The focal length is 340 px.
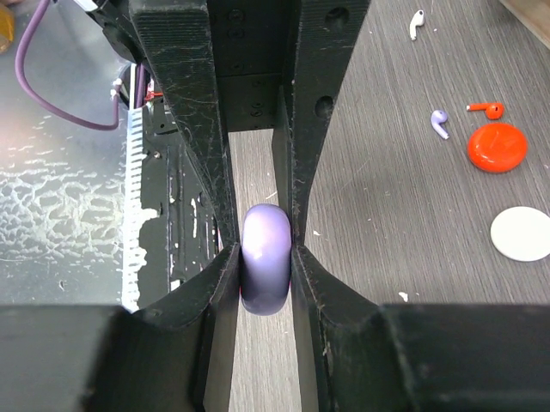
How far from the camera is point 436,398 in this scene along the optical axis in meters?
0.028

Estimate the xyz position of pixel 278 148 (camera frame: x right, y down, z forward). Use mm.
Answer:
(4, -30, 168)

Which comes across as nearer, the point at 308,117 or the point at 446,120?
the point at 308,117

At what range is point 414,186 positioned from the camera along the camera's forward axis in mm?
349

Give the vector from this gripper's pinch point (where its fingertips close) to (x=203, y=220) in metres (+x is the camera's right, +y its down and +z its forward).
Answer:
(-0.079, -0.005, 0.259)

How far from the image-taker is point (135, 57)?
386 mm

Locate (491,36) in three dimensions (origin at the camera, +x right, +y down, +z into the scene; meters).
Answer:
(0.243, -0.191, 0.368)

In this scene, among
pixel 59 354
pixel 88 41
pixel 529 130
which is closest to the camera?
pixel 59 354

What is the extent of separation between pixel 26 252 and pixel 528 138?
629 millimetres

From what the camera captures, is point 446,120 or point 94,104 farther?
point 94,104

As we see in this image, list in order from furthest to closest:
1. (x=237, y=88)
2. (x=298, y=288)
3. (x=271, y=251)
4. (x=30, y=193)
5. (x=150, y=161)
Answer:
(x=30, y=193) → (x=150, y=161) → (x=237, y=88) → (x=271, y=251) → (x=298, y=288)

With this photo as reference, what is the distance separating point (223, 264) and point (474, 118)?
1.144 ft

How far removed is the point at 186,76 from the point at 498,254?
12.75 inches

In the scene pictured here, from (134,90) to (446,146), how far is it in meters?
0.427

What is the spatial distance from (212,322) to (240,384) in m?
0.310

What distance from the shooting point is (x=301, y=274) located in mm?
104

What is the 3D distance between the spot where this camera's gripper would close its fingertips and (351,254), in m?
0.219

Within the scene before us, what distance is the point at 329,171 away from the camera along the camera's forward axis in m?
0.380

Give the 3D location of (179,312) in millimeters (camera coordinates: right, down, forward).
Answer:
(-20, 22, 74)

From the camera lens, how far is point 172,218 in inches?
16.57

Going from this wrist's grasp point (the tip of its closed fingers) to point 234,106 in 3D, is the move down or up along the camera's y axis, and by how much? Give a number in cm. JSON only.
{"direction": "up", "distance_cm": 6.8}

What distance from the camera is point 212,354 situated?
0.077 meters

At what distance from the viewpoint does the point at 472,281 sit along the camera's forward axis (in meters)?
0.311

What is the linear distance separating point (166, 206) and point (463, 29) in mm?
407

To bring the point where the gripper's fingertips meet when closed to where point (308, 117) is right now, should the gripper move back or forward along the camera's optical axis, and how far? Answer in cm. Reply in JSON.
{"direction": "back", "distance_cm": 1.9}

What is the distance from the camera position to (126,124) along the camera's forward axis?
0.484 metres

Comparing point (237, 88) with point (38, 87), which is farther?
point (38, 87)
